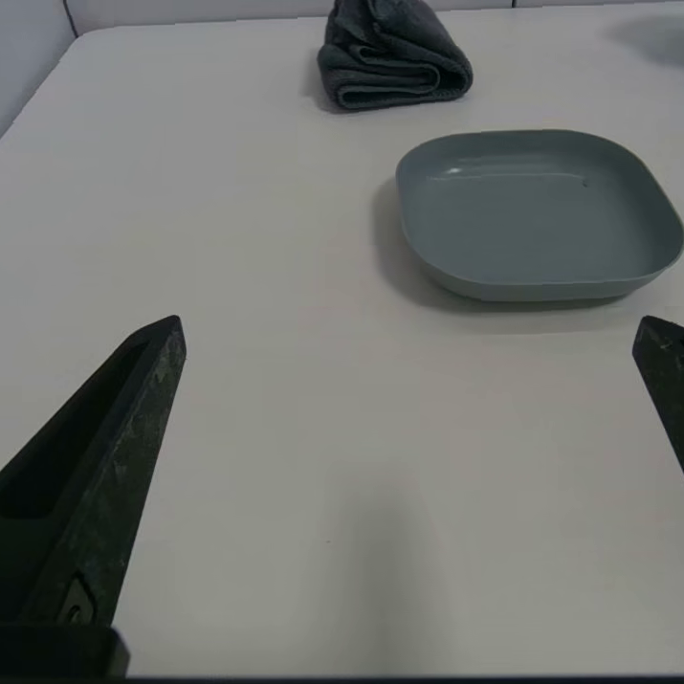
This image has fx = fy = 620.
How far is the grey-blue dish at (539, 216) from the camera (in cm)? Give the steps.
Real span ≈ 13.3 cm
Opposite edges: (402, 219), (675, 212)
Span in the image = √((675 - 402)² + (219 - 212)²) = 273 px
Depth = focal length × real span / span in the image = 620 × 13.3 / 273 = 30.2 cm
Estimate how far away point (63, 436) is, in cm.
8.8
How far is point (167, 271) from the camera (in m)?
0.318
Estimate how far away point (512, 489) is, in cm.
22.3
